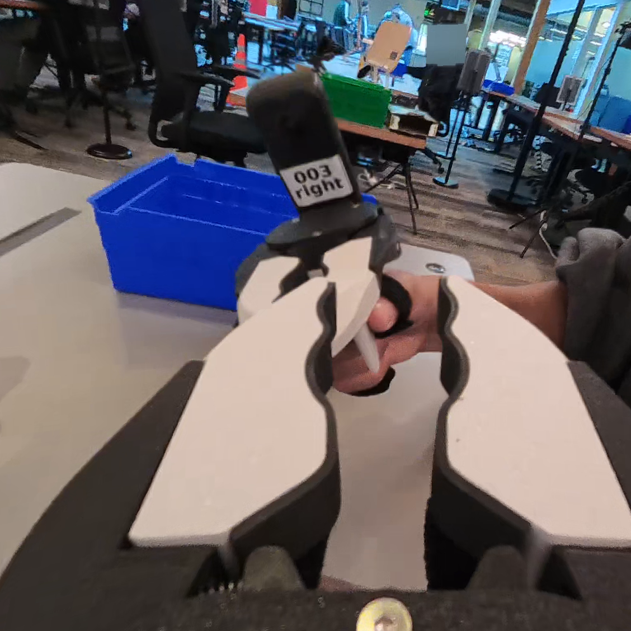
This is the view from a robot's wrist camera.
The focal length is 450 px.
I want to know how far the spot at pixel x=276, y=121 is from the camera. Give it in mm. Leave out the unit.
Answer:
263
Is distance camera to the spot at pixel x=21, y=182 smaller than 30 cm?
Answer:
nope
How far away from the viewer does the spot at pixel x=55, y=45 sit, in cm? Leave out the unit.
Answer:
344.4
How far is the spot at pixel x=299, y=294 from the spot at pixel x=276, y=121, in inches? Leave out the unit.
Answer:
7.1
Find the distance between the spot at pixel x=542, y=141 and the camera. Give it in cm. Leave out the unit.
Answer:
425.8
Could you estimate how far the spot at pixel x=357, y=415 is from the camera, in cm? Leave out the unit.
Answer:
41.0
